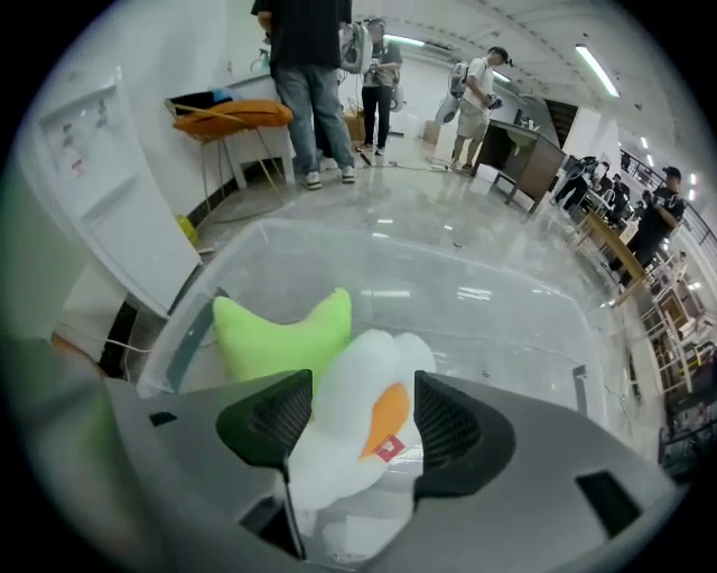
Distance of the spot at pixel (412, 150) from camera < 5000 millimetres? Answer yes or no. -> Yes.
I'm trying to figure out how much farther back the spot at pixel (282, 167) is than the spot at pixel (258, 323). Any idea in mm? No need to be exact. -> Roughly 959 millimetres.
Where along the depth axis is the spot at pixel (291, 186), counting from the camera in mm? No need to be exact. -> Roughly 1072 millimetres.
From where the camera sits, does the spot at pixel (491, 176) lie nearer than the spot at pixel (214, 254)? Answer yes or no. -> No.
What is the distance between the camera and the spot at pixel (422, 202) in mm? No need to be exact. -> Roughly 1029 millimetres.
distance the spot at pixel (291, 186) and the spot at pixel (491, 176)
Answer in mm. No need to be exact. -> Roughly 2827 millimetres.
